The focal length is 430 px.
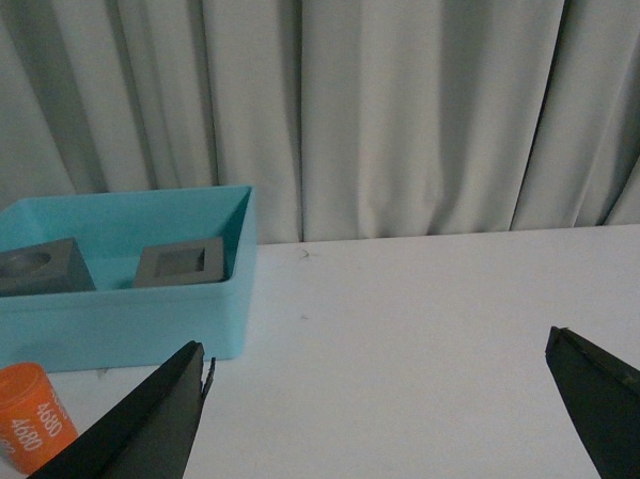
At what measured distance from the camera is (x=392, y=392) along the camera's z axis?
15.89 inches

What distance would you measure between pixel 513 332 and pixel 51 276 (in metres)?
0.502

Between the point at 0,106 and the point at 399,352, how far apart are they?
22.23 inches

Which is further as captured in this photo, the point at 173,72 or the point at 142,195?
the point at 142,195

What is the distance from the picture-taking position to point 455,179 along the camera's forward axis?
0.619 m

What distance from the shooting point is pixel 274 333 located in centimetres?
48.0

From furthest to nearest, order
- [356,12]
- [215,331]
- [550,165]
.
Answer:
[550,165]
[356,12]
[215,331]

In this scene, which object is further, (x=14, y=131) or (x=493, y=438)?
(x=14, y=131)

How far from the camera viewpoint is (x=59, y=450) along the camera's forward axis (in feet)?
1.118

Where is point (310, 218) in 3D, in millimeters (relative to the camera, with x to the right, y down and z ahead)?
(-14, -31, 632)

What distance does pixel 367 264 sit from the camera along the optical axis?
1.961 ft

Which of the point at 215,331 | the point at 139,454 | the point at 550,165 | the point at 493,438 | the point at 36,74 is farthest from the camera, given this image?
the point at 550,165

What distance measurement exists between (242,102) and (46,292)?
1.013 ft

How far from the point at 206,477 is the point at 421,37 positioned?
523 millimetres

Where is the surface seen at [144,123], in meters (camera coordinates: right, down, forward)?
(-0.224, -0.149, 0.547)

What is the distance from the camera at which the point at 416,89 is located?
551 mm

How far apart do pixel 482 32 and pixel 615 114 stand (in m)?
0.233

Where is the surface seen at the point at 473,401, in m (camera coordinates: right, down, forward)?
(0.144, 0.152, 0.392)

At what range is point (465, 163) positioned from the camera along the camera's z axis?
59.9 centimetres

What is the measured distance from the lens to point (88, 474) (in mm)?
62

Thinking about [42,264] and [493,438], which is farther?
[42,264]

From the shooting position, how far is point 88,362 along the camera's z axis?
43.2 centimetres

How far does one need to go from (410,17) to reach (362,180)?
0.685 ft
